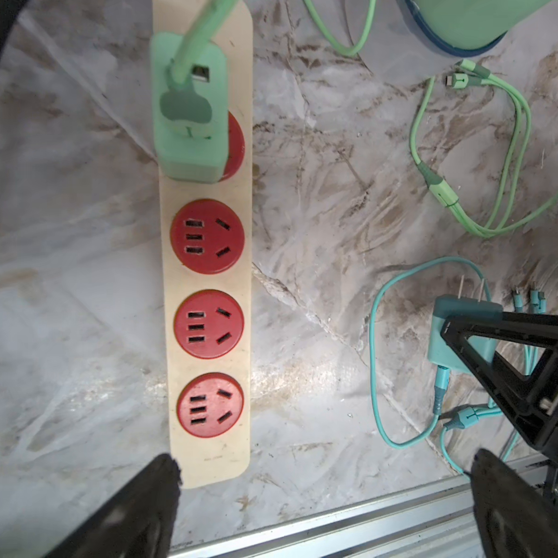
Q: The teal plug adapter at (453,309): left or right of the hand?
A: Right
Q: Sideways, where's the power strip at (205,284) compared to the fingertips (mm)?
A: Left 64 mm
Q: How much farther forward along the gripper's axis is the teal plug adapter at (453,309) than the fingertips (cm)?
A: 11.9 cm
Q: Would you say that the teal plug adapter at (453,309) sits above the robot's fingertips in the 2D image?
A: Yes
